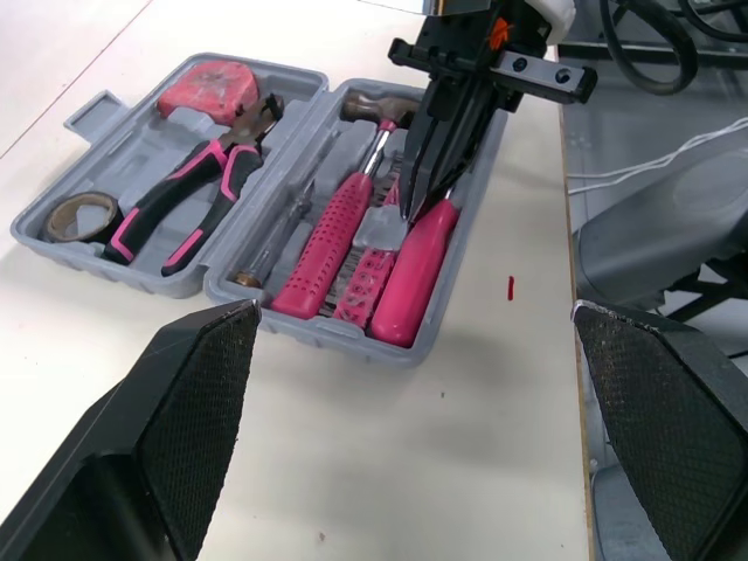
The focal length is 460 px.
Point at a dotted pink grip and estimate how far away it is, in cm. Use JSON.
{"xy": [338, 229], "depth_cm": 24.9}
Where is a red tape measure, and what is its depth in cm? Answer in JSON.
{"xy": [216, 88], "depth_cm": 32.4}
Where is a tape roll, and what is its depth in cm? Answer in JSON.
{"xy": [74, 216], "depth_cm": 27.0}
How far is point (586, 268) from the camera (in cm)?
43.3
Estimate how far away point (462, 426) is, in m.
0.207
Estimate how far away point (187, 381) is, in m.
0.067
